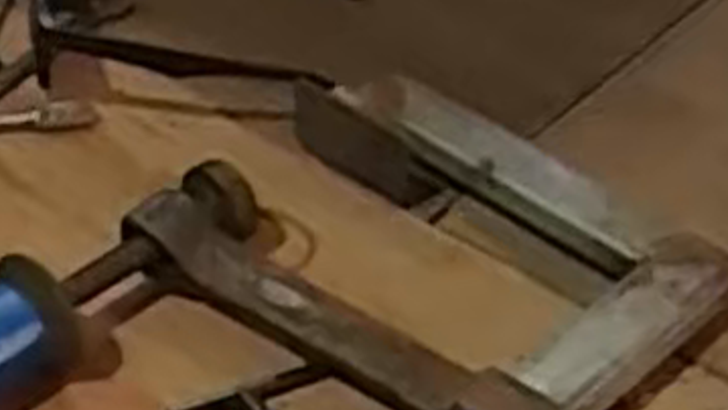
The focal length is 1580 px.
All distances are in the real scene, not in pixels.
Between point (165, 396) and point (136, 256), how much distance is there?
0.190ft

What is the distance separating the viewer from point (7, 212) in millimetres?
623

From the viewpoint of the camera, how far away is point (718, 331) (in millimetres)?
600

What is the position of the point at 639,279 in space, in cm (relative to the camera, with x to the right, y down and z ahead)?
(9.9, 2.6, 58.6)

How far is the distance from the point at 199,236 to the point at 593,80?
0.233 metres

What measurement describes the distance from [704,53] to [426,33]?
0.423 ft

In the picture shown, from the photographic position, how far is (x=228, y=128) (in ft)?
2.258

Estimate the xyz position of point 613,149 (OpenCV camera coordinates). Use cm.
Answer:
(10.6, -2.4, 68.3)

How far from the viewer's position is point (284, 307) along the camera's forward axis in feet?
1.853

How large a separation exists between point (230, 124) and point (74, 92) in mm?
70

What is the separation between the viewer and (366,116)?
0.662m

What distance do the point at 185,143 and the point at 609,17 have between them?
8.79 inches

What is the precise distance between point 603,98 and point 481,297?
0.148m

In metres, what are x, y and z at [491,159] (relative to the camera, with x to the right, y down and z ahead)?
(0.050, -0.018, 0.633)

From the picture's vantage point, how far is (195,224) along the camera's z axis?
1.934ft

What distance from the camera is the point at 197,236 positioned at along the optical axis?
587 millimetres

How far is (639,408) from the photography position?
1.856 feet

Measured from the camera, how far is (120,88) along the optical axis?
68.9 centimetres
